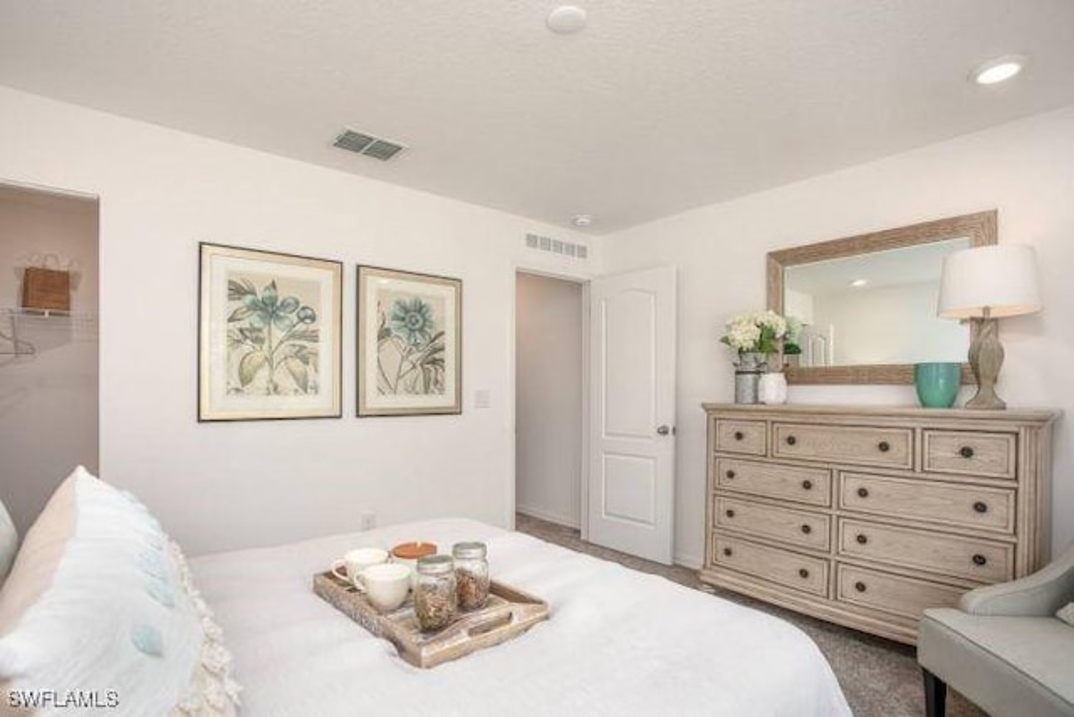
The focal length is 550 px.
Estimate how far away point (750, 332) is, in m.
3.287
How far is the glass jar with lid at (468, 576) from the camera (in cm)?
137.7
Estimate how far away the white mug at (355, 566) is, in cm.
152.7
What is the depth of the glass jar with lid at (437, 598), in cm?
125.0
